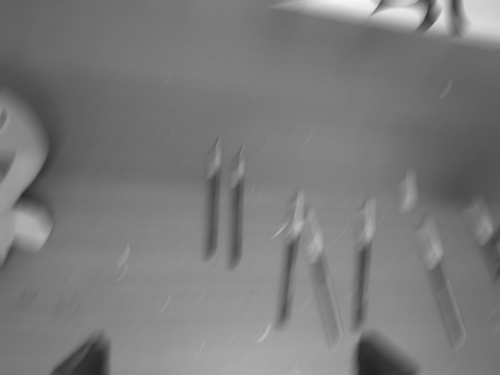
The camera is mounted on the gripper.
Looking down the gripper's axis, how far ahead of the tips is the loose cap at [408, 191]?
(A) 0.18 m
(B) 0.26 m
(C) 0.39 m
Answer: (B) 0.26 m
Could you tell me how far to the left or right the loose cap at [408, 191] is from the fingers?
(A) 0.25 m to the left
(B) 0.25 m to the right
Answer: (B) 0.25 m to the right
